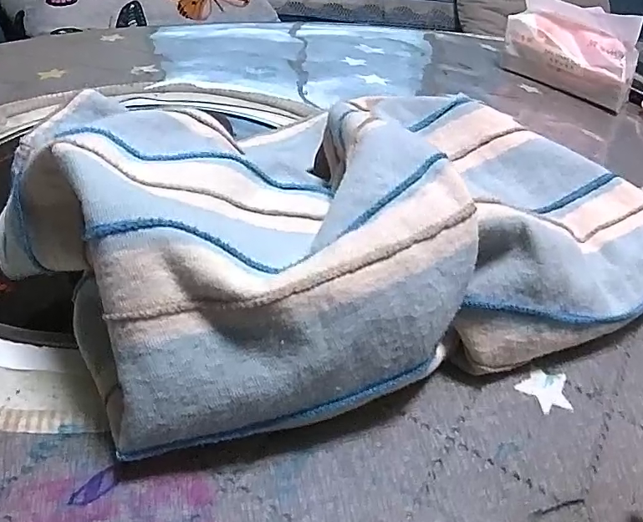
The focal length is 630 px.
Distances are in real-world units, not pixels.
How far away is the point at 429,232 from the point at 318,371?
0.170 ft

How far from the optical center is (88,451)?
0.570ft

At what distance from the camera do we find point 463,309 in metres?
0.21

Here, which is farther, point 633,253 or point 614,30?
point 614,30

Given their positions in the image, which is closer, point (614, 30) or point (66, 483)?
point (66, 483)

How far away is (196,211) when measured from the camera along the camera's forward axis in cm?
17.6

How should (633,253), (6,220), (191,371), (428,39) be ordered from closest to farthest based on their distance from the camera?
(191,371) → (6,220) → (633,253) → (428,39)

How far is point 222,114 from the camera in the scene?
1.292ft

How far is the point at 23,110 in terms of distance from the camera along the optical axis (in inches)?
15.48

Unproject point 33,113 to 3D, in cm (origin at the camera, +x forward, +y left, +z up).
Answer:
(38.9, 19.1, 10.9)

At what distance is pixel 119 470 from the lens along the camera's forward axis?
0.17 metres

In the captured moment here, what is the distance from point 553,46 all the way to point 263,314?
0.48 metres

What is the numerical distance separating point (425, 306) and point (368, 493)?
57 mm

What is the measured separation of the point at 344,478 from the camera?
0.18 meters

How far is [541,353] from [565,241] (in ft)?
0.14

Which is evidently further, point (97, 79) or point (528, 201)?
point (97, 79)

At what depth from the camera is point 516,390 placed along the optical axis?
21.9 centimetres

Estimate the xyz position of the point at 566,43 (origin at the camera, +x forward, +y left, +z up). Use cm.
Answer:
(52.3, -23.2, 20.7)

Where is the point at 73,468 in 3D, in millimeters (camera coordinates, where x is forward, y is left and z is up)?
(168, 73, -61)

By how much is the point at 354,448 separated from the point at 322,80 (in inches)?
13.28

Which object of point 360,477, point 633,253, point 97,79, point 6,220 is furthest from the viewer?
point 97,79

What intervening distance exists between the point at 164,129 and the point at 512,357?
0.15 meters

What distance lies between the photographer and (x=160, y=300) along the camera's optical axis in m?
0.15
